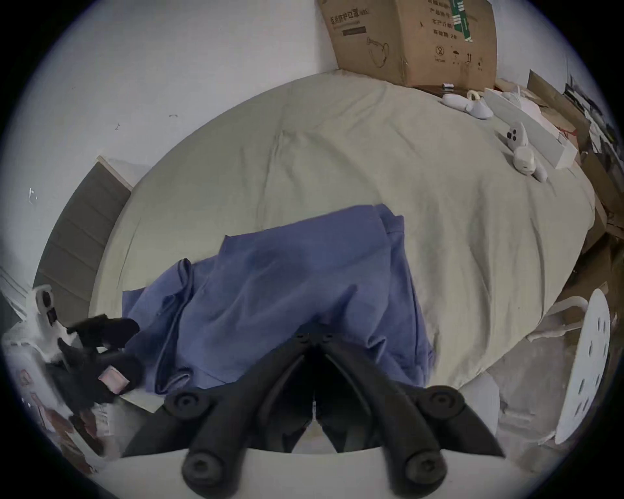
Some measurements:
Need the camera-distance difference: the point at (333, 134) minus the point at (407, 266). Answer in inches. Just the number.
5.4
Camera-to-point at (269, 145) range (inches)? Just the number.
12.7
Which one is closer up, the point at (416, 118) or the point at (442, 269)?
point at (442, 269)
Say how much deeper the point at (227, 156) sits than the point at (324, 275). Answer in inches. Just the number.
8.7
